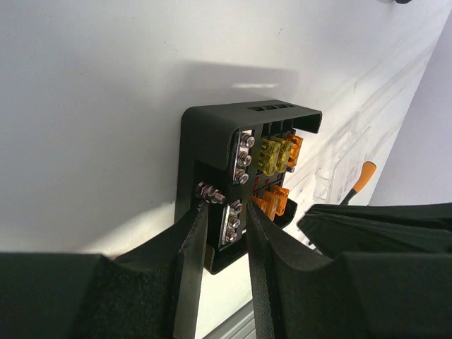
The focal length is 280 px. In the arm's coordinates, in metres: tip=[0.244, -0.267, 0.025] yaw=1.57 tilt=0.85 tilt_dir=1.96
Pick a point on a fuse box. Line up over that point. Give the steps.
Fuse box: pixel (212, 140)
Spot straight below the gripper: (214, 203)
Offset right in the picture ~ -0.004 m
Offset up in the picture ~ 0.041 m
Picture right, in the arm's axes = (cos(yaw), sin(yaw)) = (cos(1.57), sin(1.57)) = (0.001, 1.000)
Picture up, in the arm's axes = (-sin(yaw), cos(yaw)) = (-1.000, 0.001)
Move = offset right * picture right + offset up * picture up = -0.004 * (0.001, 1.000) + 0.041 * (-1.000, 0.001) = (-0.041, -0.004) m
New position = tip + move = (0.244, -0.267) + (-0.041, -0.004) = (0.203, -0.271) m
Length of the move = sqrt((-0.041)**2 + (-0.004)**2) = 0.041 m
Already lined up (within 0.02 m)? 0.041 >= 0.02, so no
